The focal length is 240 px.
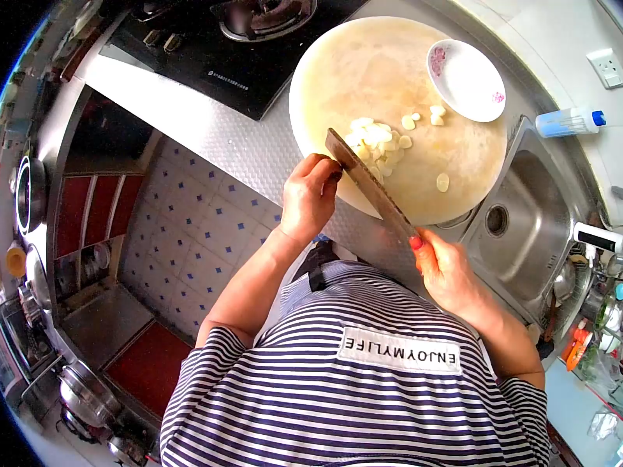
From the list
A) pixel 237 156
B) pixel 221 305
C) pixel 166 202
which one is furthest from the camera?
pixel 166 202

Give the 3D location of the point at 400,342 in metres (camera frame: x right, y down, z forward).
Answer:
(0.090, 0.113, 0.216)

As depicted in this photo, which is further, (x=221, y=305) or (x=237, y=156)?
(x=237, y=156)

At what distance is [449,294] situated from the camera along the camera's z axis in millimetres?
236

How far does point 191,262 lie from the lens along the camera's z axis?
1.380 metres

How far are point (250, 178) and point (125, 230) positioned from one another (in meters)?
1.573

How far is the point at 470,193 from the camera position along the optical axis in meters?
0.359

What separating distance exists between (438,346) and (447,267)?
9.1 cm

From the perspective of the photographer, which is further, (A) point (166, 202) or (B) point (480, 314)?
(A) point (166, 202)

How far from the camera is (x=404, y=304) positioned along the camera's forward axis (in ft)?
0.932

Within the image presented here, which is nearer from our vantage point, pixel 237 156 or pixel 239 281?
pixel 239 281

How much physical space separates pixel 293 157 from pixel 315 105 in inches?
3.89

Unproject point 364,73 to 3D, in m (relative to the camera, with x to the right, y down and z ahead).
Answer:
(0.083, -0.277, 0.337)

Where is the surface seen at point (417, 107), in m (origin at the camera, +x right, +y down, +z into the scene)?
(0.176, -0.222, 0.343)

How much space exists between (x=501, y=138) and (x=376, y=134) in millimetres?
279

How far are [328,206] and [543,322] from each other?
0.765m

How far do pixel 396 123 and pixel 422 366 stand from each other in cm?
35.5

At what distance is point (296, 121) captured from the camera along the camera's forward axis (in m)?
0.356

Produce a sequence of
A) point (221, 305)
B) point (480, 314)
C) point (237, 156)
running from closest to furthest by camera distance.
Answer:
1. point (480, 314)
2. point (221, 305)
3. point (237, 156)

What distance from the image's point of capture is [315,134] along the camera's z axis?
0.354m

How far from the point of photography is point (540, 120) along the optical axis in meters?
0.341

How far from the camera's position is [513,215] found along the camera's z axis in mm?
640

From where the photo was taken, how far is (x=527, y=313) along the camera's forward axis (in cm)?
43.1
